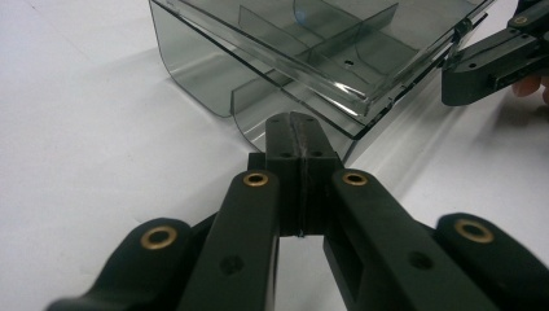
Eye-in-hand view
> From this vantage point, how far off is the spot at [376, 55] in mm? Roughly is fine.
217 millimetres.
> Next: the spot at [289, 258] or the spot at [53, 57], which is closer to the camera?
The spot at [289, 258].
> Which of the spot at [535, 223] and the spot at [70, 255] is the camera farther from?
The spot at [535, 223].
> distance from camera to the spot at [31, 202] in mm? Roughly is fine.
111 millimetres.
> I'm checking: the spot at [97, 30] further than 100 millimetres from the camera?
Yes.
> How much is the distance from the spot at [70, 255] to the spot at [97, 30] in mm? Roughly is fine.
154 millimetres.
